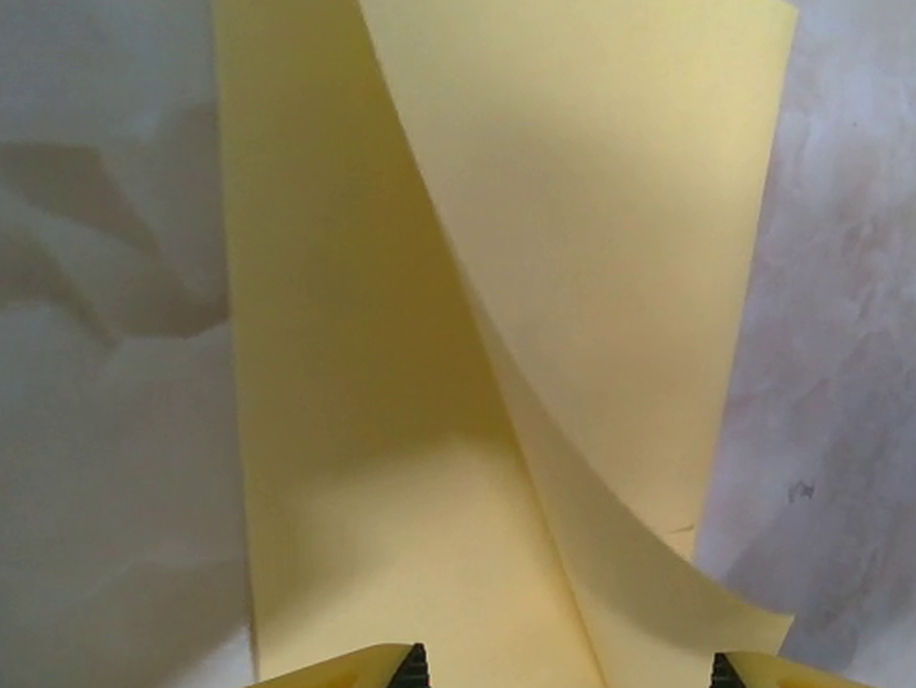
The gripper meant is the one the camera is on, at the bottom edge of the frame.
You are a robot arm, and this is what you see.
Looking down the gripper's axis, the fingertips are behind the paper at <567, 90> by 5.5 cm.
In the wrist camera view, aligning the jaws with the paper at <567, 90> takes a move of 0.1 cm to the left and 6.7 cm up.
